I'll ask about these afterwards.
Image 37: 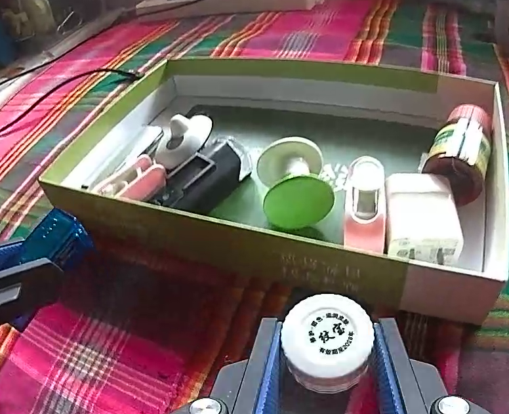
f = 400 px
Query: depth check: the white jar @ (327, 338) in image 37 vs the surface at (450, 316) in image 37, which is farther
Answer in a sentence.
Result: The surface at (450, 316) in image 37, it's more distant.
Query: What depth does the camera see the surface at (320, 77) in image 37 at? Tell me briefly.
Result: Approximately 26 centimetres.
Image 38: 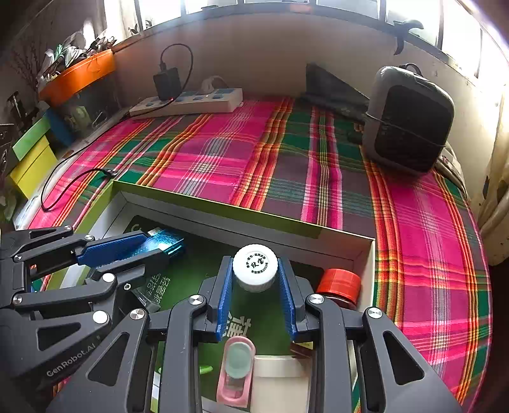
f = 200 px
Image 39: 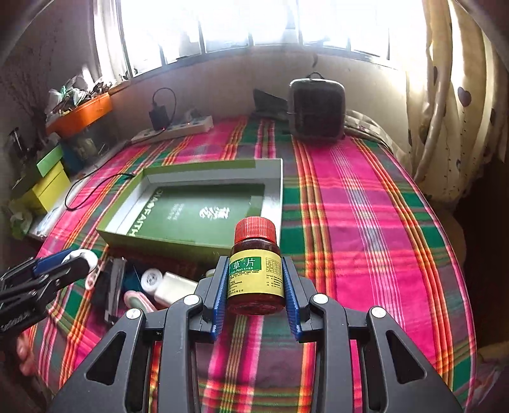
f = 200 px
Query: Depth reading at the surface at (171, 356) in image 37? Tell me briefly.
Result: Depth: 16 centimetres.
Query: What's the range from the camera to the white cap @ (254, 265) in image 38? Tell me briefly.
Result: Estimated at 11 centimetres.
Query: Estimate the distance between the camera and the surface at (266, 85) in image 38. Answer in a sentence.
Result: The camera is 35 centimetres from the surface at (266, 85) in image 38.
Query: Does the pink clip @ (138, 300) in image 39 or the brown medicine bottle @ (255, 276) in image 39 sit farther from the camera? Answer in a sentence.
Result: The pink clip is the more distant one.
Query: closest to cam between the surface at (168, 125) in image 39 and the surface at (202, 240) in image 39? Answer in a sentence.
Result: The surface at (202, 240) in image 39 is in front.
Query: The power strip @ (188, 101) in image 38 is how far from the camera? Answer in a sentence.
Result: I'd say 31 centimetres.
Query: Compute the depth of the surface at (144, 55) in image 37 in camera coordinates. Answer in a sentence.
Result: The depth is 42 centimetres.
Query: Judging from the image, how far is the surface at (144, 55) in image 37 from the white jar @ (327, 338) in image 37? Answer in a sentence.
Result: They're about 40 centimetres apart.
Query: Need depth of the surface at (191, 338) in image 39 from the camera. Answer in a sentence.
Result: The camera is 6 centimetres from the surface at (191, 338) in image 39.
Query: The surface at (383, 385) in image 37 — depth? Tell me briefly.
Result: Maybe 9 centimetres.
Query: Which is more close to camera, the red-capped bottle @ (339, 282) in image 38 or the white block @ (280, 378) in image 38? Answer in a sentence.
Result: The white block is nearer the lens.
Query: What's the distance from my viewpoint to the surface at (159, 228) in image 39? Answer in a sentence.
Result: I'd say 24 centimetres.
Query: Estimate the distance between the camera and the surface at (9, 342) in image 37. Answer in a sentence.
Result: I'd estimate 18 centimetres.
